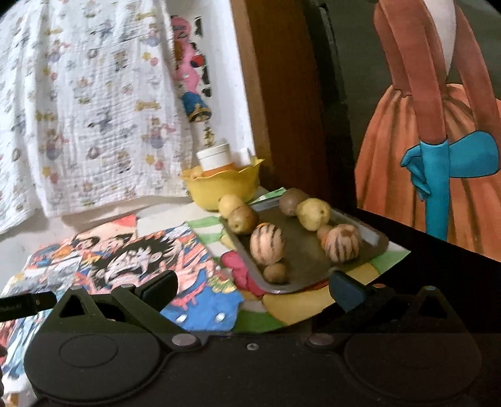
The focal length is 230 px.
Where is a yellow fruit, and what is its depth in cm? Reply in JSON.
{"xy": [313, 212], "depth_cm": 36.5}
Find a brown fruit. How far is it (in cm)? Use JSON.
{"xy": [293, 197], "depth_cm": 44.6}
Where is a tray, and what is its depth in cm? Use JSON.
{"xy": [308, 265], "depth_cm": 30.3}
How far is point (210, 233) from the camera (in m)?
0.45
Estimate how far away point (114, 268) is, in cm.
36.4
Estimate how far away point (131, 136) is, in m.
0.53
